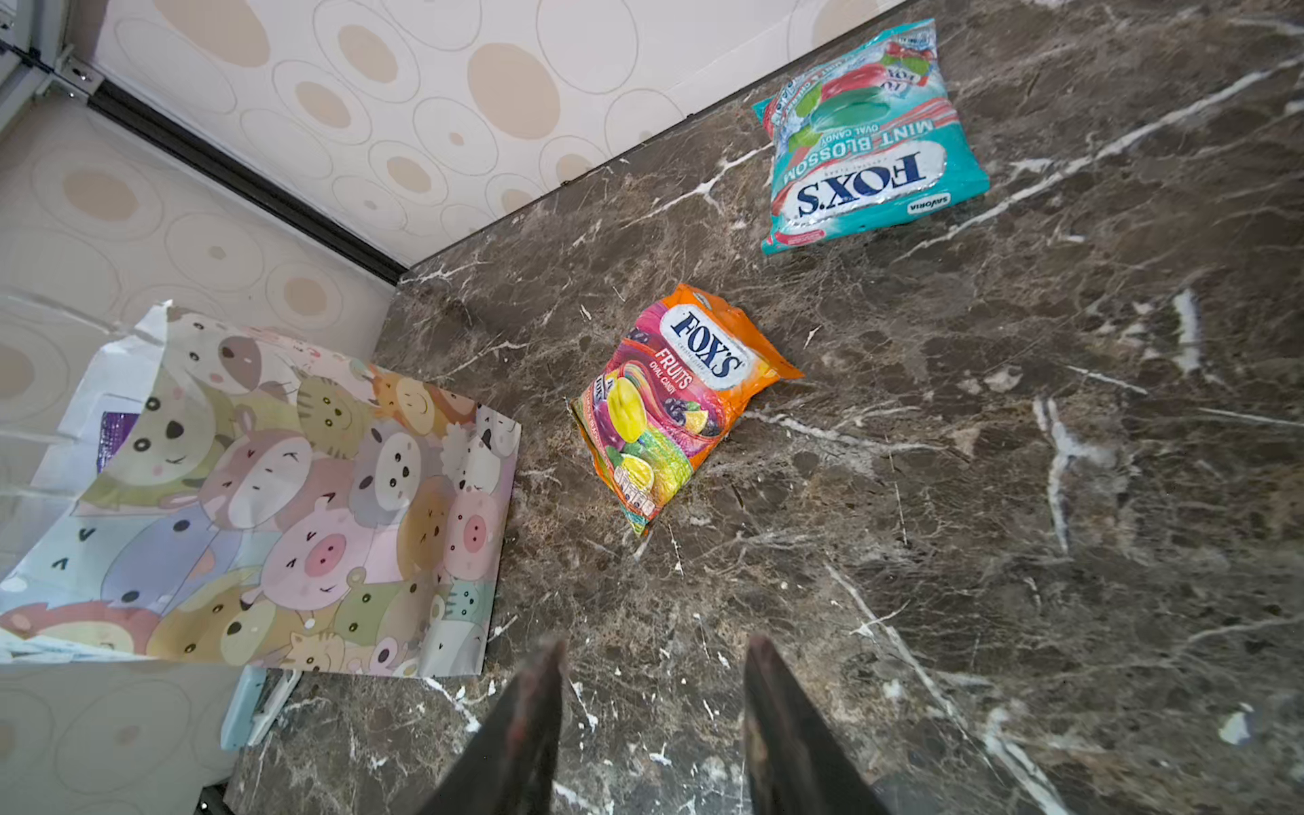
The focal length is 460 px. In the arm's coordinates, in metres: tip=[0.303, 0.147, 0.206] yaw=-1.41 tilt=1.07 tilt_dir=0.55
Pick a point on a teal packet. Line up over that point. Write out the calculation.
Teal packet: at (876, 162)
Spot straight below the gripper: (859, 657)
Offset right in the image ≈ 0.072 m
Offset up in the image ≈ 0.266 m
Image right, in the arm's axes = (cos(yaw), sin(yaw)) = (cos(-1.41), sin(-1.41)) = (0.160, -0.987)
Image up, in the arm's axes = (-sin(yaw), cos(yaw)) = (0.987, 0.160)
Move = offset right · image right + offset up · image up = 0.072 · (0.160, -0.987) + 0.266 · (0.987, 0.160) = (0.274, -0.029) m
Goal = tip + move = (0.303, 0.147) + (0.274, -0.029) = (0.577, 0.118) m
Length of the move = √(0.274² + (-0.029)²) = 0.276 m
Lined up before moving (within 0.02 m)? 0.276 ≥ 0.02, so no
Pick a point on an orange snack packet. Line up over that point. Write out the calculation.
Orange snack packet: at (695, 360)
Spot straight below the gripper: (859, 657)
Offset right in the image ≈ -0.070 m
Offset up in the image ≈ 0.179 m
Image right, in the arm's axes = (cos(yaw), sin(yaw)) = (cos(-1.41), sin(-1.41)) = (0.160, -0.987)
Image up, in the arm's axes = (-sin(yaw), cos(yaw)) = (0.987, 0.160)
Move = offset right · image right + offset up · image up = -0.070 · (0.160, -0.987) + 0.179 · (0.987, 0.160) = (0.165, 0.098) m
Goal = tip + move = (0.303, 0.147) + (0.165, 0.098) = (0.468, 0.245) m
Length of the move = √(0.165² + 0.098²) = 0.192 m
Lined up before moving (within 0.02 m)? 0.192 ≥ 0.02, so no
